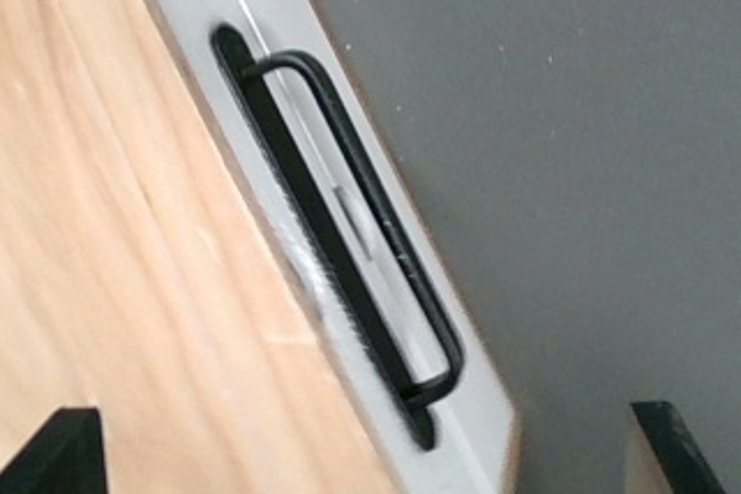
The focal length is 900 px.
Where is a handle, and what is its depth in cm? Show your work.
Location: (245, 70)
Endpoints: (268, 56), (442, 397)
Size in pixels = √((442 - 268)² + (397 - 56)²) = 383 px
Real size ≈ 16.5 cm
Depth = focal length × real size / size in pixels = 900 × 16.5 / 383 = 38.8 cm
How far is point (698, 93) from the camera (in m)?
0.508
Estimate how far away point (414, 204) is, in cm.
54.6
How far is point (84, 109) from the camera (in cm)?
33.8
